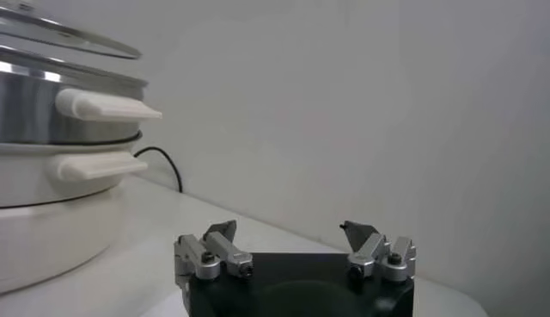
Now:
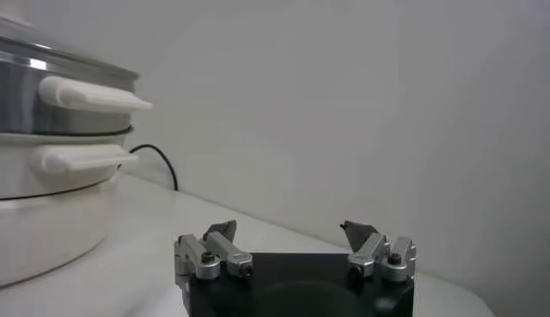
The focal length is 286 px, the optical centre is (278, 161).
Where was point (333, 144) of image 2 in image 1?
[336, 149]
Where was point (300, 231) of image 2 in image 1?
[302, 234]
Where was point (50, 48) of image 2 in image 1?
[64, 61]
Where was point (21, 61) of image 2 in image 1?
[35, 74]
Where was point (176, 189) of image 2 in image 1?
[180, 191]
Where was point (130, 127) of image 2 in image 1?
[138, 134]
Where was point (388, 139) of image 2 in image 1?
[390, 146]
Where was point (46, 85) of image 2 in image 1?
[63, 99]
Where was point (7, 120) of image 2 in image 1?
[22, 130]
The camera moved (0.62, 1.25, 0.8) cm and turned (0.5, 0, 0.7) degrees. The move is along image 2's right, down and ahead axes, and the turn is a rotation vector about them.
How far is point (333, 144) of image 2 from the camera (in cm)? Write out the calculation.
Match in image 1: (336, 149)
Lens distortion: small
Corrected for the turn = (336, 149) rotated by (-0.5, 0, -0.7) degrees = (336, 151)
Shift in y = 151 - 144 = 7 px, too small to triangulate
Depth: about 51.0 cm
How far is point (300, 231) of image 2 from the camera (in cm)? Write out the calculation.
Match in image 1: (302, 234)
Lens distortion: small
Corrected for the turn = (302, 234) rotated by (-0.5, 0, -0.7) degrees = (303, 236)
Shift in y = 236 - 231 = 5 px, too small to triangulate
Depth: about 54.0 cm
